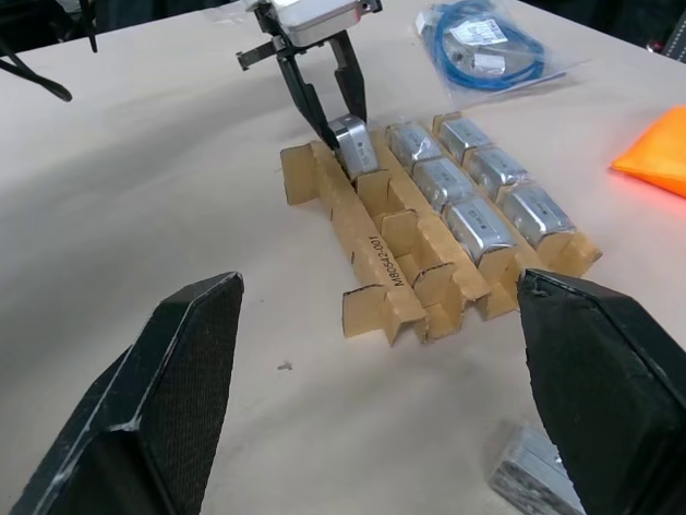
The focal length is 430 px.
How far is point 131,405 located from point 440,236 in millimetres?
239

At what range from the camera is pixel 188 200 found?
1.144 ft

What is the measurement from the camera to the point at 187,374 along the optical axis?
68 mm

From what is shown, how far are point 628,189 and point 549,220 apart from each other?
0.133 meters

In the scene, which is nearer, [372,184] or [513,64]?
[372,184]

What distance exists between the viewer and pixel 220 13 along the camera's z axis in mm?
614

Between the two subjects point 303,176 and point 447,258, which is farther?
point 303,176

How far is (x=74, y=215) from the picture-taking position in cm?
33.9

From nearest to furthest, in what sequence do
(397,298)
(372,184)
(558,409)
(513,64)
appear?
(558,409) < (397,298) < (372,184) < (513,64)

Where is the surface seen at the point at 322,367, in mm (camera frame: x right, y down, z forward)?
(-12, 64, 254)

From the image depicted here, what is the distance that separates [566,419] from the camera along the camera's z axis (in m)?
0.078

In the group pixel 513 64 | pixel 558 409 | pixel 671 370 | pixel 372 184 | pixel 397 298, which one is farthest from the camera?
pixel 513 64

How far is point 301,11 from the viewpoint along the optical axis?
233 mm

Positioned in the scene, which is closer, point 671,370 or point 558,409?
point 671,370

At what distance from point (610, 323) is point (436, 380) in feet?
0.622

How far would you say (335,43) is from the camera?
295mm

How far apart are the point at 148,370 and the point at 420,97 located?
17.14 inches

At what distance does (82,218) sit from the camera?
33.6 cm

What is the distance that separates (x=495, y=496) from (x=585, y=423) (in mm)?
158

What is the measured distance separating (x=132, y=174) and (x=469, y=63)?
1.157 feet

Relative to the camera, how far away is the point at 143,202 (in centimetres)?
34.7

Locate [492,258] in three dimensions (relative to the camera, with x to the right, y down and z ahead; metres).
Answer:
(0.090, 0.000, 0.261)

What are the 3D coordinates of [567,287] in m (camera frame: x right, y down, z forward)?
(0.042, 0.006, 0.081)
